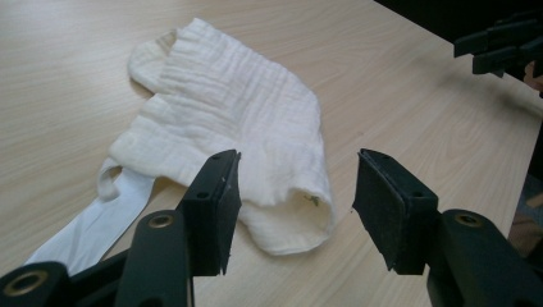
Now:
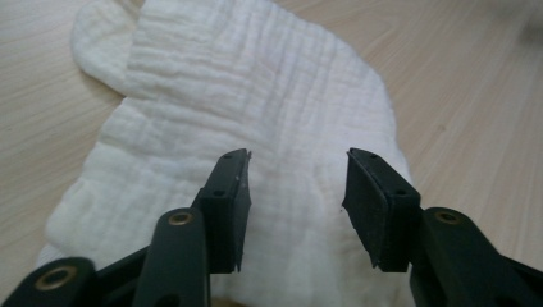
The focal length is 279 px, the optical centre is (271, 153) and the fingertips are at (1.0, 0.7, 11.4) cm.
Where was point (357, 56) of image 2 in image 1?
[301, 83]
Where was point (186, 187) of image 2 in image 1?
[185, 141]
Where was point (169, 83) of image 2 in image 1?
[183, 85]
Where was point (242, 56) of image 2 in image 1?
[225, 75]
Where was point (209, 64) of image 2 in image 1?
[206, 77]
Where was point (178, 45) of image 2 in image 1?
[190, 66]
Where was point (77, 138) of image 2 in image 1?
[125, 113]
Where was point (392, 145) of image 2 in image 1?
[314, 134]
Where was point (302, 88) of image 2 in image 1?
[262, 97]
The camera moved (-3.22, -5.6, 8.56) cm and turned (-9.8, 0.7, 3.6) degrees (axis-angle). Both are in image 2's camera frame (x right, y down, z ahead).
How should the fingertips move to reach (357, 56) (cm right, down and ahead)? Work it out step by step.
Same point in image 1: (301, 83)
Lens distortion: small
Without the rotation = (301, 83) rotated by (9.8, -0.7, -3.6) degrees = (293, 28)
Shift in x = 293 − 357 = -64 px
Pixels from centre = 293 − 271 = 22 px
Depth = (focal length × move right − pixels from centre × move ahead) / shift = (279 × (-3.22) − 22 × 8.56) / (-64) = (-898.38 − 188.32) / (-64) = -1086.7 / (-64) = 17.0 cm
Right of the camera = (x − centre x) × depth / focal length = (357 − 271) × 17.0 / 279 = 5.2 cm
Down from the camera = (y − centre y) × depth / focal length = (56 − 153) × 17.0 / 279 = -5.9 cm
From the fingertips = (right, down, depth) − fingertips = (5.2, -5.9, 17.0) − (1.0, 0.7, 11.4) = (4.2, -6.6, 5.6) cm
Is that point where the fingertips would close? no
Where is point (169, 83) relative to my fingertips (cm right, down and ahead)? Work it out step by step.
Same point in image 1: (183, 85)
Lens distortion: small
Without the rotation = (183, 85) rotated by (9.8, -0.7, -3.6) degrees = (168, 38)
Shift in y = 38 − 83 = -45 px
Pixels from centre = 38 − 153 = -115 px
Depth = (focal length × move down − pixels from centre × move ahead) / shift = (279 × (-5.6) − (-115) × 8.56) / (-45) = (-1562.4 − (-984.4)) / (-45) = -578 / (-45) = 12.8 cm
Right of the camera = (x − centre x) × depth / focal length = (169 − 271) × 12.8 / 279 = -4.7 cm
Down from the camera = (y − centre y) × depth / focal length = (83 − 153) × 12.8 / 279 = -3.2 cm
From the fingertips = (right, down, depth) − fingertips = (-4.7, -3.2, 12.8) − (1.0, 0.7, 11.4) = (-5.7, -3.9, 1.4) cm
Is that point where the fingertips would close? no
